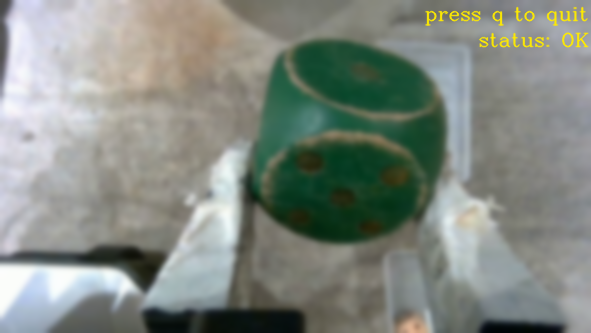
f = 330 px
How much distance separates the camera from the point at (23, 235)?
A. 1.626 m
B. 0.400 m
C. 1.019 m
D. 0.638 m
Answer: D.
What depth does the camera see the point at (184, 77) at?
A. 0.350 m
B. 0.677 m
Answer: B.
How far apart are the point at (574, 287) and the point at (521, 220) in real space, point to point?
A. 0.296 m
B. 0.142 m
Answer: B.
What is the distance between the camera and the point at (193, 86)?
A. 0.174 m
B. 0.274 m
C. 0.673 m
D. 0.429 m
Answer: C.
